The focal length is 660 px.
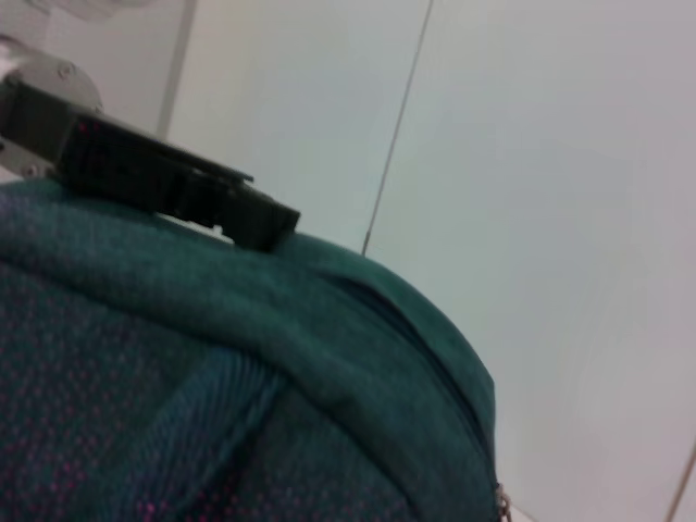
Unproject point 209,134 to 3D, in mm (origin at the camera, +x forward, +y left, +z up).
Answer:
(1170, 259, 230)

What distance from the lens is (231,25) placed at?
3.757ft

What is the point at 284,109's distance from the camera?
872 mm

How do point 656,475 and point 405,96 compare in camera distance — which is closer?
point 656,475

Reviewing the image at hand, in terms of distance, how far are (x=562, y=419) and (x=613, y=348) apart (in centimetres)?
6.5

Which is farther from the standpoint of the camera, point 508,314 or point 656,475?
point 508,314

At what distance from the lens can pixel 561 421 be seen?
47.5 cm

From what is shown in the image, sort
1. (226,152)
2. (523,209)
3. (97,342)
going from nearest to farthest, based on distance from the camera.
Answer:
(97,342), (523,209), (226,152)

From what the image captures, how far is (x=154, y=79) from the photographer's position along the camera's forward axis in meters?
1.367

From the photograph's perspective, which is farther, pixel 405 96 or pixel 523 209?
pixel 405 96

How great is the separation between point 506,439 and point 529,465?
0.028 m

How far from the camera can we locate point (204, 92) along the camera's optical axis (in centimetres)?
121.1

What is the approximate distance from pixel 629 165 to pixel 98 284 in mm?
405

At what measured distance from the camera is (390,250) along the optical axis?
2.176ft

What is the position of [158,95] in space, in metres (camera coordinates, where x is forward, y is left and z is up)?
(1.378, 0.410, 0.352)

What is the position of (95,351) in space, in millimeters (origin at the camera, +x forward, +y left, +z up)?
(136, 53, -18)

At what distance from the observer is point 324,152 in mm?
783

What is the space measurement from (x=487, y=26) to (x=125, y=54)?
970 mm

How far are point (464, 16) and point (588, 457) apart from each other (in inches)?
15.60

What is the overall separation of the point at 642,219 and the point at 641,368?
0.324ft

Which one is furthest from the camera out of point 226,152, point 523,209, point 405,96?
point 226,152

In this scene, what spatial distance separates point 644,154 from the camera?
0.448 meters

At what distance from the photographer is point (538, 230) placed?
512 millimetres
